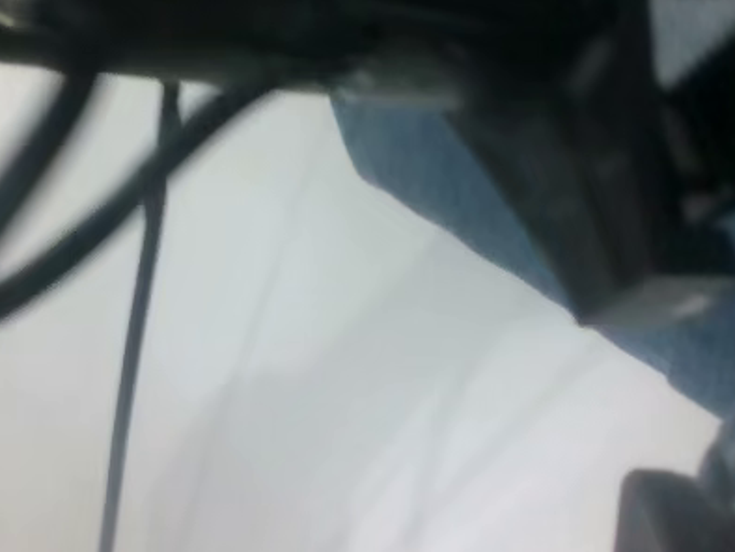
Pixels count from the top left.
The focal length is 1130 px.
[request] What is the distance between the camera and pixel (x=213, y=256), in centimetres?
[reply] Maybe 47.8cm.
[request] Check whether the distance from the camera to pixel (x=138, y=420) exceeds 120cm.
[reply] Nope
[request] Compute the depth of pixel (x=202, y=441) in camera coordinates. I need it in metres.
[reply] Roughly 0.478m.
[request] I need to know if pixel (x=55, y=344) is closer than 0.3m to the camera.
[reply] Nope
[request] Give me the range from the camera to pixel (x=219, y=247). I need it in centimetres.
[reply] It's roughly 47.5cm from the lens.
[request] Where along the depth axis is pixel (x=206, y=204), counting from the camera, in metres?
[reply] Somewhere near 0.484m.
